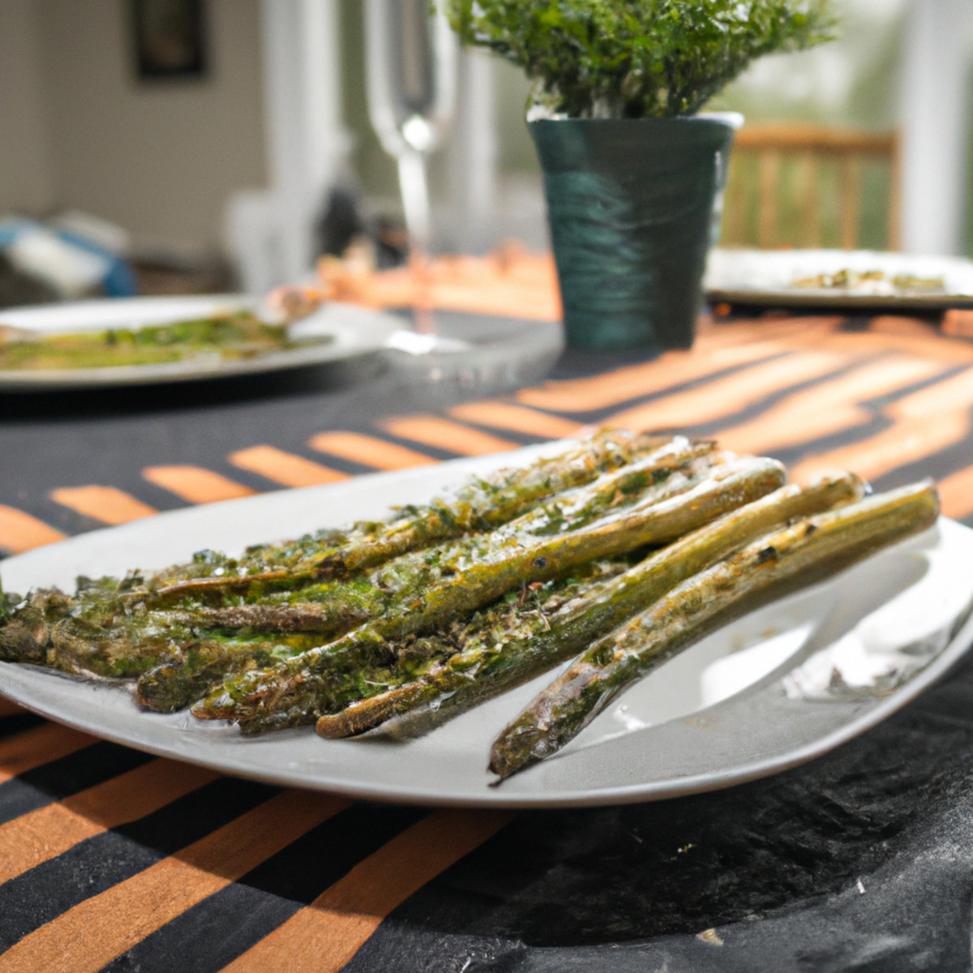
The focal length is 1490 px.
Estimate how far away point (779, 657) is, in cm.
46.1
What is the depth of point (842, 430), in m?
0.561
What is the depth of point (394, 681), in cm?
43.2
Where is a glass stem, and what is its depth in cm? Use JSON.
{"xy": [417, 234], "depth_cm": 81.0}
